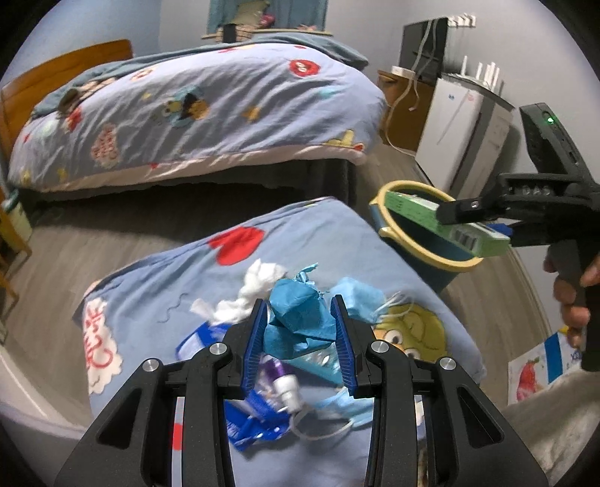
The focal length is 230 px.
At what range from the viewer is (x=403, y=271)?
0.343 m

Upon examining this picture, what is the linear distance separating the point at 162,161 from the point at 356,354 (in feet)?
2.190

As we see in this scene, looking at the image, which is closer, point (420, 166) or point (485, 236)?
point (485, 236)

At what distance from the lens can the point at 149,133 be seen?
49.0 cm

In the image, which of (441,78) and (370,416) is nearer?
(370,416)

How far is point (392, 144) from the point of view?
4.408ft

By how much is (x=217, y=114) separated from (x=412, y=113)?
123.7cm

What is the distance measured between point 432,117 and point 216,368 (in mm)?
1272

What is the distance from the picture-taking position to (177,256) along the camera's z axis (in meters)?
0.317

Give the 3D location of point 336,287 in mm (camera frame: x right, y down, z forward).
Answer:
(47, 51, 292)

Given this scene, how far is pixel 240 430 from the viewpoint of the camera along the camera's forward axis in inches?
6.72

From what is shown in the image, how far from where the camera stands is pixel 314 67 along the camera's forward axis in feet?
1.410

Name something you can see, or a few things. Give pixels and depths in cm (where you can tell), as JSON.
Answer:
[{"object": "blue packet", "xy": [248, 423], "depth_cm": 17.4}, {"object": "crumpled blue paper wad", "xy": [300, 318], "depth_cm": 10.6}, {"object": "blue face mask", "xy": [356, 300], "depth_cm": 27.2}, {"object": "yellow-rimmed teal bin", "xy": [424, 244]}, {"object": "cartoon duvet", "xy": [195, 109], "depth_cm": 46.8}, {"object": "blue cartoon cloth", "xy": [158, 285], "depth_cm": 28.5}]

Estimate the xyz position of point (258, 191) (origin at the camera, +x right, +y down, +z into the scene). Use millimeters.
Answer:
(-156, -210, 846)

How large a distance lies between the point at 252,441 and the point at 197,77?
0.719 m

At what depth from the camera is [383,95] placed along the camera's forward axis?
1.426 ft

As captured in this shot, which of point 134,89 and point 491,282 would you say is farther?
point 491,282

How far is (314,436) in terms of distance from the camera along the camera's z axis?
0.184m
